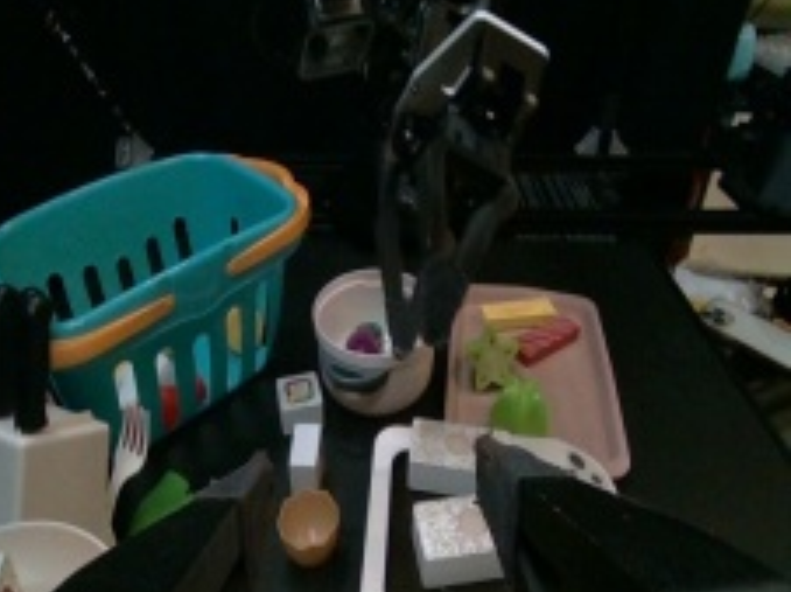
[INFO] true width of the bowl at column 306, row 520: 4.0 cm
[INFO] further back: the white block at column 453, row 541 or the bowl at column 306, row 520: The bowl
